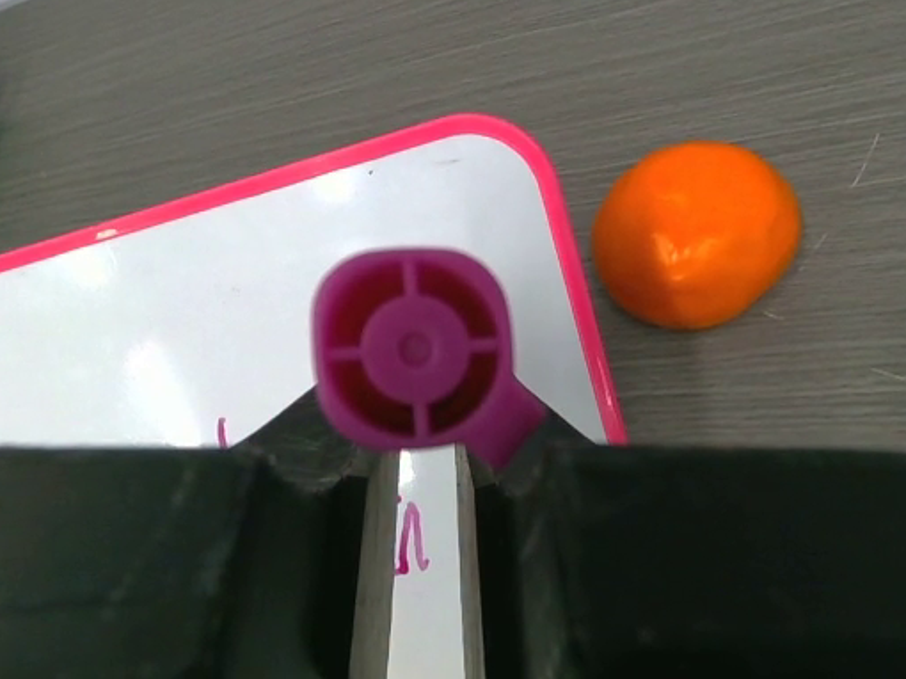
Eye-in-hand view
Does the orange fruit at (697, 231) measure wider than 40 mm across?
Yes.
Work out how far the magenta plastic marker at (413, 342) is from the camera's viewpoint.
6 cm.
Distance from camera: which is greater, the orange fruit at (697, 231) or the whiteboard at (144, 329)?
The orange fruit.
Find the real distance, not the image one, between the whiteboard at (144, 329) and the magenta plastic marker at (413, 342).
18 cm.
